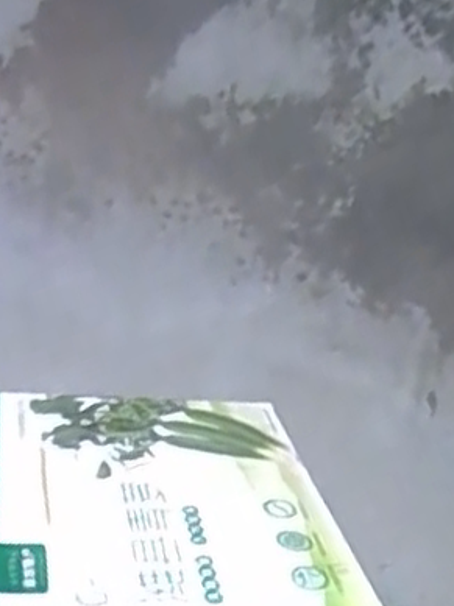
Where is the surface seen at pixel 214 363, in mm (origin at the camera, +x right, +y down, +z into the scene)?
(-16, 77, 1302)

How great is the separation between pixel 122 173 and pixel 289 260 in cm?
22.9

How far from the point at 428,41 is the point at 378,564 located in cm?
65.5

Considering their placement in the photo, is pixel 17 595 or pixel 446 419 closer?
pixel 17 595

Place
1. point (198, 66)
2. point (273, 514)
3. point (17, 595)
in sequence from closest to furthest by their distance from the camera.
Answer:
point (17, 595) < point (273, 514) < point (198, 66)

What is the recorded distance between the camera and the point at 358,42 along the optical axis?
1170 millimetres

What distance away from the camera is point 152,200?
1257mm

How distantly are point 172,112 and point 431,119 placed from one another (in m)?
0.301

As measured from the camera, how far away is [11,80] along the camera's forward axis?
4.091ft

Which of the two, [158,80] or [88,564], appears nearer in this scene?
[88,564]

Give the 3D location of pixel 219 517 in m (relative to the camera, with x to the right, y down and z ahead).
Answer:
(-0.006, 0.167, 0.794)

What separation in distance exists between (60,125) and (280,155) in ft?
0.882

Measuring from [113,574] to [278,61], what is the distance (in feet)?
2.245

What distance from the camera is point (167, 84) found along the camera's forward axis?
47.85 inches

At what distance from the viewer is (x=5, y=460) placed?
0.837m

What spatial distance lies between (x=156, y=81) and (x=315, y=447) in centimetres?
49.0

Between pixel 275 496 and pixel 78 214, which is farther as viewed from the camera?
pixel 78 214

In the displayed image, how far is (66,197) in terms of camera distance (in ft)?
4.205

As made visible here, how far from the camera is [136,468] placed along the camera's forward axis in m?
0.851

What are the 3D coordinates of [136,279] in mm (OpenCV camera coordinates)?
(-114, -29, 1300)

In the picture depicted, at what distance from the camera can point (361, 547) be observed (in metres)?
1.326

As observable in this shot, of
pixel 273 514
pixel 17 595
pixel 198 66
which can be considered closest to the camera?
pixel 17 595

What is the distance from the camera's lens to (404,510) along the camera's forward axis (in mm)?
1308
